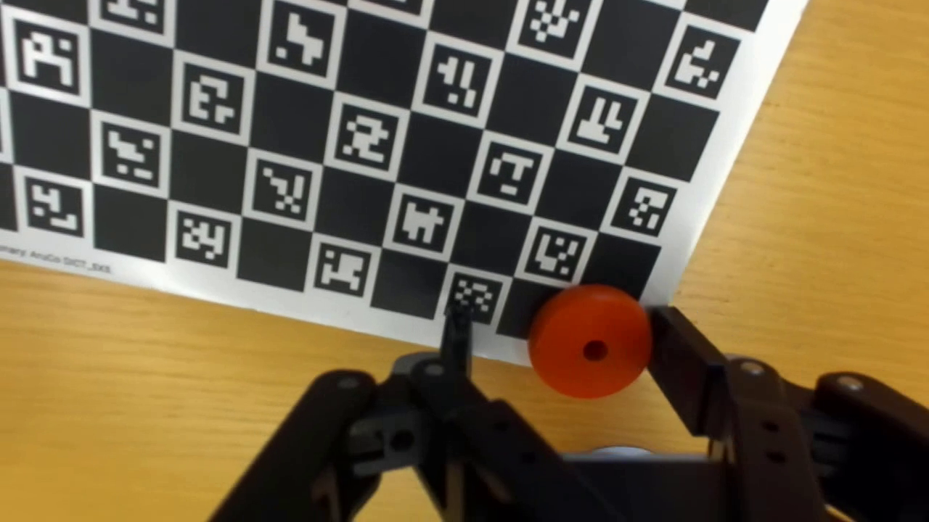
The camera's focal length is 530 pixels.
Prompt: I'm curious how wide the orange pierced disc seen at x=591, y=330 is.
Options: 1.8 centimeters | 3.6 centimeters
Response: 3.6 centimeters

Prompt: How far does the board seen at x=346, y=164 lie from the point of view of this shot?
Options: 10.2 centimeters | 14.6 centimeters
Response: 14.6 centimeters

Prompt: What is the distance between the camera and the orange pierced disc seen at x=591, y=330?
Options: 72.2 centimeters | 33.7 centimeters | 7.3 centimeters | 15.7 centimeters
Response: 15.7 centimeters

